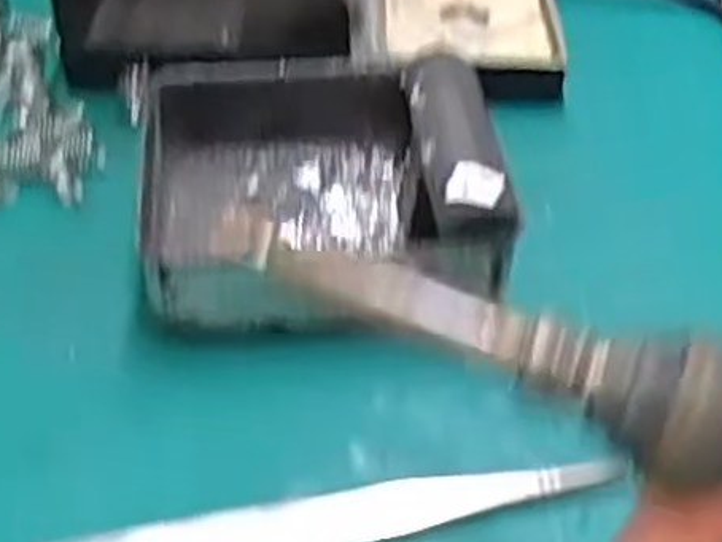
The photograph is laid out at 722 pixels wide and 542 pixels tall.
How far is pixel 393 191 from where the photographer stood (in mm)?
307

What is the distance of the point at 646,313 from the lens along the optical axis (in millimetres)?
445

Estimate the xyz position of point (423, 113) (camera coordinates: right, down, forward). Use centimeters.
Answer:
(1.7, -4.2, 28.3)

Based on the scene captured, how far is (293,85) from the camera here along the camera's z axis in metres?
0.304

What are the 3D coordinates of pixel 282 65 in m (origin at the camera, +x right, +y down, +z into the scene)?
(-0.023, -0.059, 0.302)

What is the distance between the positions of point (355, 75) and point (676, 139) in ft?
0.534

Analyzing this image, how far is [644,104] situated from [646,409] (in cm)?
27.0

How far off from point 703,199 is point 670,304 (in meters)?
0.047

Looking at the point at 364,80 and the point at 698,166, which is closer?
the point at 364,80

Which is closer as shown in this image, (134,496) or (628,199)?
(134,496)

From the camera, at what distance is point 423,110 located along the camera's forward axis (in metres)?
0.284

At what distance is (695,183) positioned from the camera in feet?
1.379

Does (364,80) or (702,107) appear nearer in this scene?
(364,80)

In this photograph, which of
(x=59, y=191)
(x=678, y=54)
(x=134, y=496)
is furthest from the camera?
(x=678, y=54)

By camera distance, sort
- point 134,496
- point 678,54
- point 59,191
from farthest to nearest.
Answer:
1. point 678,54
2. point 59,191
3. point 134,496

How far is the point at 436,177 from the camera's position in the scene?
0.260 metres

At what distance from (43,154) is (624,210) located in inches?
9.17

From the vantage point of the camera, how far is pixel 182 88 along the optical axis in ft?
0.990

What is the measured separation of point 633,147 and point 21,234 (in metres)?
0.237

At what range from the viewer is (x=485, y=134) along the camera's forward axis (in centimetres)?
27.1

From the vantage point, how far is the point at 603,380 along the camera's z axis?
0.156m

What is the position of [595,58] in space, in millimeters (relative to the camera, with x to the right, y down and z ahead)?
(86, -78, 391)

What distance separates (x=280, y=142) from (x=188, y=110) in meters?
0.029
